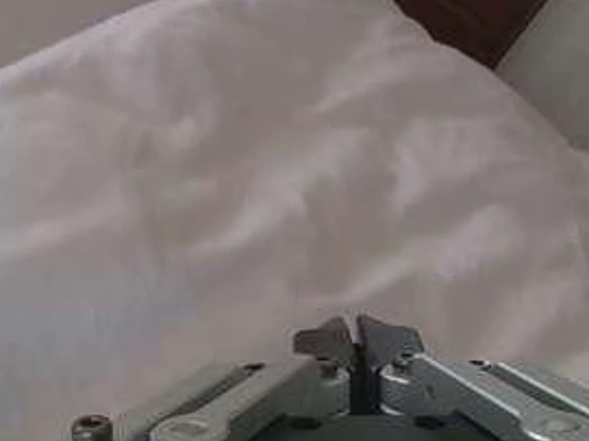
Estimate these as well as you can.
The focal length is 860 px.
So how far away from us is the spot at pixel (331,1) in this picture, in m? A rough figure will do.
1.09 m.
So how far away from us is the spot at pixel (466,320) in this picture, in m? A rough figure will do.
0.62 m.
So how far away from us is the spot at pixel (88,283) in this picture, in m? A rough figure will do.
0.39 m.
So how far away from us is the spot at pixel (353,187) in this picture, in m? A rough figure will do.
0.69 m.
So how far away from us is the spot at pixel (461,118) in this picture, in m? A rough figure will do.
1.03 m.
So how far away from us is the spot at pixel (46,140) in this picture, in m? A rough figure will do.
0.45 m.
